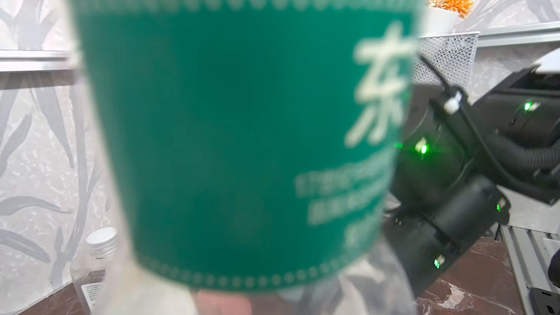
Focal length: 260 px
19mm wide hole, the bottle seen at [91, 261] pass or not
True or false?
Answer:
false
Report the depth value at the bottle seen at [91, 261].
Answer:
approx. 0.35m
